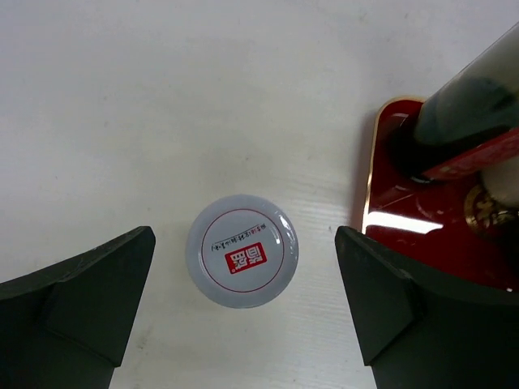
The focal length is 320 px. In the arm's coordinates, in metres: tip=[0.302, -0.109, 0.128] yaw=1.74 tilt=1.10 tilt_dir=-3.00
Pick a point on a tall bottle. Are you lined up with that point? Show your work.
Tall bottle: pixel (464, 131)
Where the gripper would land if it went straight down: (242, 238)
Offset right in the image ~ 0.136 m
Offset up in the image ~ 0.065 m
Image right, in the arm's axes = (cos(yaw), sin(yaw)) = (cos(1.74), sin(1.74)) = (-0.168, 0.986)
Image up, in the arm's axes = (-sin(yaw), cos(yaw)) = (-0.986, -0.168)
Move = offset right * image right + offset up * image up = 0.136 * (-0.168, 0.986) + 0.065 * (-0.986, -0.168) = (-0.087, 0.123) m
Target = tip + move = (0.302, -0.109) + (-0.087, 0.123) = (0.215, 0.014) m
Length of the move = sqrt((-0.087)**2 + 0.123**2) = 0.151 m
Lined up (within 0.02 m)? 0.151 >= 0.02, so no
